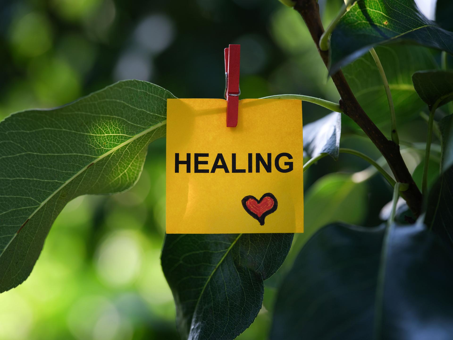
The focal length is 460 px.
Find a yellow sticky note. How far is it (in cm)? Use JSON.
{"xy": [234, 167], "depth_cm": 26.1}
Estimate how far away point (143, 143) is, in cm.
27.1
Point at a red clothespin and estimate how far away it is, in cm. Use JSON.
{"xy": [232, 83], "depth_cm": 25.3}
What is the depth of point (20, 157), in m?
0.247
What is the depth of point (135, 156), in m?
0.276
